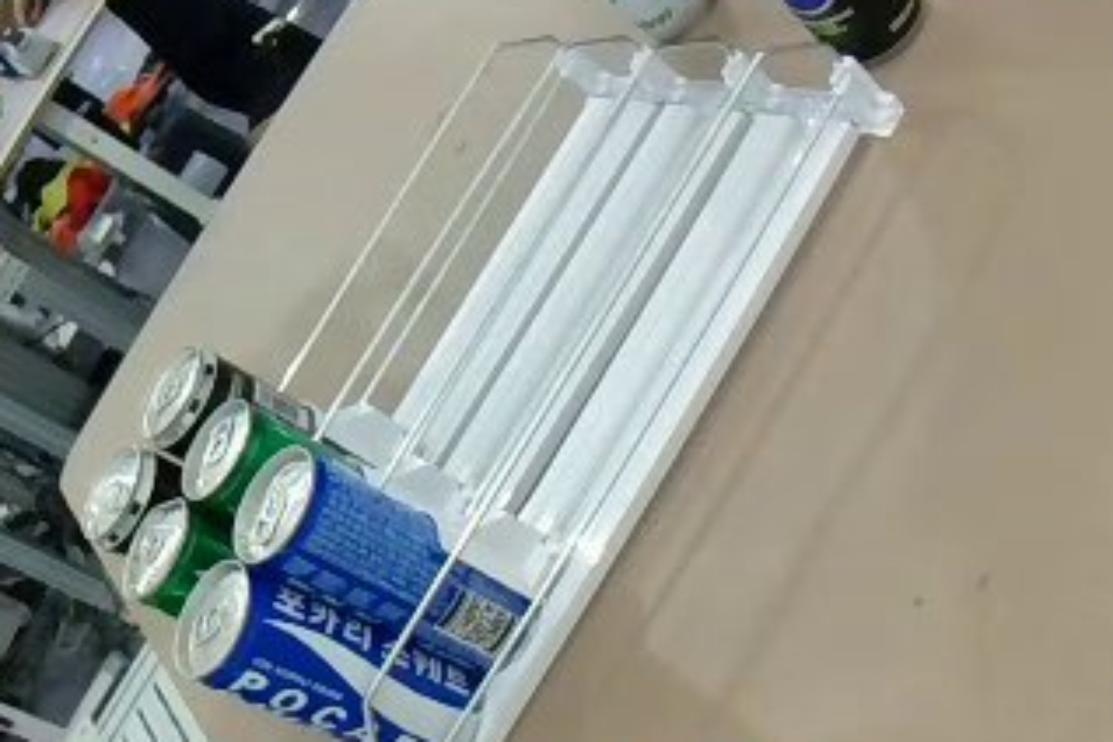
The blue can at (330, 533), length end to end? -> 0.130 metres
